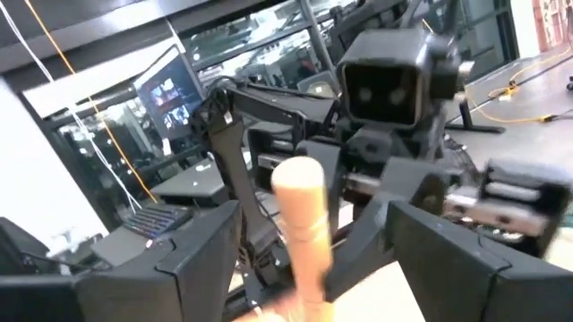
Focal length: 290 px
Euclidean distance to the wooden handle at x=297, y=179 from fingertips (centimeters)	2
